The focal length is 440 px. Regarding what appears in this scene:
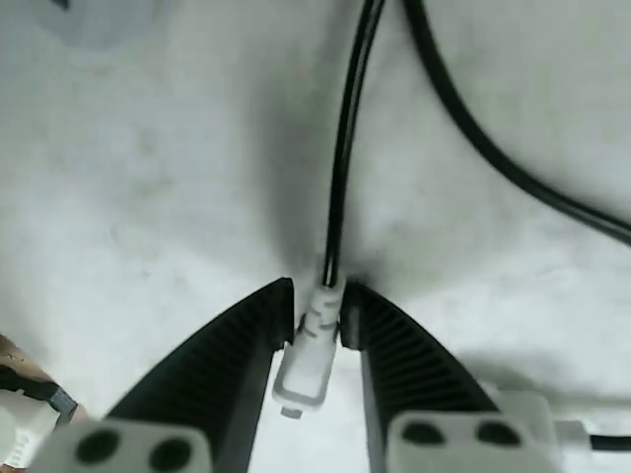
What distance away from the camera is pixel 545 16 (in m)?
0.073

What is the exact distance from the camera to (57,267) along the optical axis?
0.147 m

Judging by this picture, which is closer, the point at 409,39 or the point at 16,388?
the point at 409,39

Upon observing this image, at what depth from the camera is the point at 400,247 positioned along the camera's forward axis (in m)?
0.107

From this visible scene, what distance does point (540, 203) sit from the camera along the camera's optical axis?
0.091 metres

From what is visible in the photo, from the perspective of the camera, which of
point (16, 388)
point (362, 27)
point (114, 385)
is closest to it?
point (362, 27)

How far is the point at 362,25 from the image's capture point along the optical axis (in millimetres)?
79

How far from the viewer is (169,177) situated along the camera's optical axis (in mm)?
114

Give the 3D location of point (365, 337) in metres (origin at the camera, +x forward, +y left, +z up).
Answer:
(0.107, -0.010, -0.024)

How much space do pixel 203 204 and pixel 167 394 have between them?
4.9cm

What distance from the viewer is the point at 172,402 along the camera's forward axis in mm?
84

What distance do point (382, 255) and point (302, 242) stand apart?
0.021 metres

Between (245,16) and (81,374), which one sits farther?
(81,374)

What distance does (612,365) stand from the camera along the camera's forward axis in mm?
109

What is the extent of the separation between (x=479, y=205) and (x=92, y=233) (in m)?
0.109

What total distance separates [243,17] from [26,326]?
155mm

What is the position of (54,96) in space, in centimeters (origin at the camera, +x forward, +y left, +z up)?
(10.9, 6.6, 3.4)

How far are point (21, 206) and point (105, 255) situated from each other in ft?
0.094

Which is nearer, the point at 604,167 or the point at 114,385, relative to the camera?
the point at 604,167

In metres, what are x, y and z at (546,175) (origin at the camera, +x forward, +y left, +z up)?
(0.088, -0.044, 0.012)

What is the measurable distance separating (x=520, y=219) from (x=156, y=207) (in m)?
0.091

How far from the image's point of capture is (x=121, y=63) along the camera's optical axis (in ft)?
0.325

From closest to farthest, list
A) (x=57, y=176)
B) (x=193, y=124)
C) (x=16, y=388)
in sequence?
(x=193, y=124) → (x=57, y=176) → (x=16, y=388)
